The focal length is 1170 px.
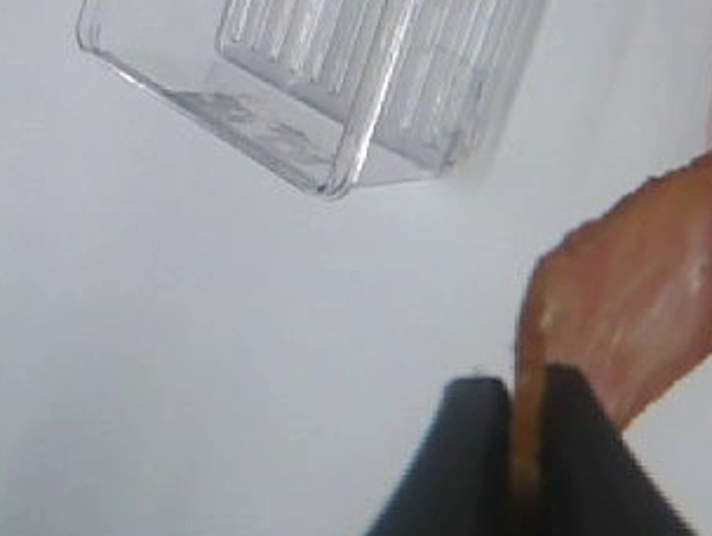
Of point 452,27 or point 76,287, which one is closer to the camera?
point 452,27

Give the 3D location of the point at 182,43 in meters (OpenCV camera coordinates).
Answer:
(-0.062, -0.080, 0.424)

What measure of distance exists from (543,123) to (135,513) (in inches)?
8.94

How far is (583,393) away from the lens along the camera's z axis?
11.1cm

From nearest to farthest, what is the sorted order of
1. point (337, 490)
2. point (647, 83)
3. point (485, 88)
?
point (647, 83)
point (485, 88)
point (337, 490)

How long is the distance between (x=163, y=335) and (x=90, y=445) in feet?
0.200

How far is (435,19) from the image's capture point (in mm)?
339

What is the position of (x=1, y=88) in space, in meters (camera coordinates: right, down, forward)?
(-0.151, -0.078, 0.524)

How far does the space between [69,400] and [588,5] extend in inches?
10.87

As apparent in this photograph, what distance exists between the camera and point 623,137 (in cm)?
29.6

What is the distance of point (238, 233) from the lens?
0.411 m

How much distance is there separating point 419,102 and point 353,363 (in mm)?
84

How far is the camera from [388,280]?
35.6cm

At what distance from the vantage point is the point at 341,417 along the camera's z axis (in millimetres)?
372

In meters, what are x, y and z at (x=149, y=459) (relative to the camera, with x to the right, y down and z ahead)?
(-0.073, 0.068, 0.445)

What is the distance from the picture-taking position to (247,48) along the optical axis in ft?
1.345

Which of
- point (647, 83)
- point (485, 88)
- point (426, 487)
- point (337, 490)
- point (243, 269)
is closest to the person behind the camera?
point (426, 487)

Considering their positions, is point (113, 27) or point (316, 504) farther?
point (113, 27)

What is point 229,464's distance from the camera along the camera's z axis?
41.2 centimetres

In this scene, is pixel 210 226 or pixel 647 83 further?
pixel 210 226

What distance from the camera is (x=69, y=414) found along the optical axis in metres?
0.483

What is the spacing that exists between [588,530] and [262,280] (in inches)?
12.52

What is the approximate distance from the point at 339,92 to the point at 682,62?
126 mm
